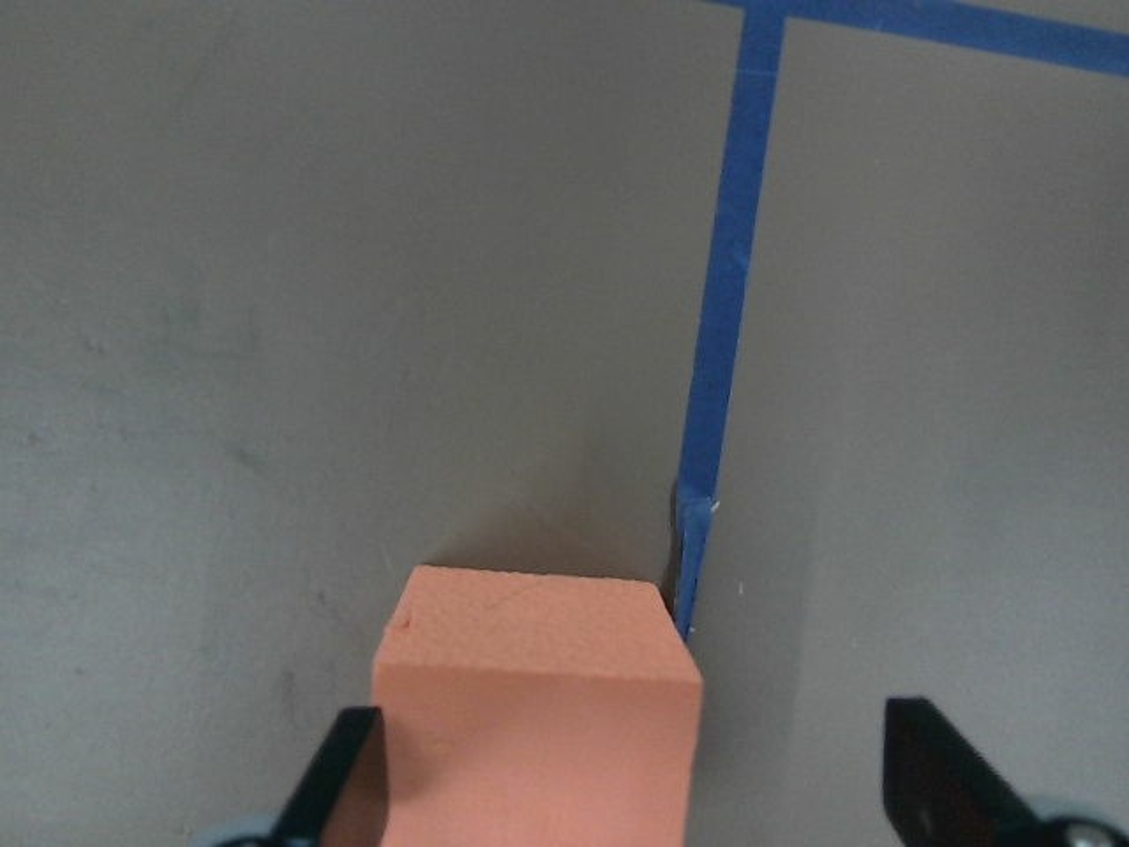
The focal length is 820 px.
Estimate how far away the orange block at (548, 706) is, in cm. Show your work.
Actual size ≈ 5.5 cm
Edge pixels: (380, 706), (699, 706)
Size in pixels = 699 − 380 = 319 px
Distance from the camera = focal length × actual size ÷ size in pixels = 820 × 5.5 ÷ 319 = 14.1 cm
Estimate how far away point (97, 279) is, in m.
0.187
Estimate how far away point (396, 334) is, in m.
0.192
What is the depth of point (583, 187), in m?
0.190
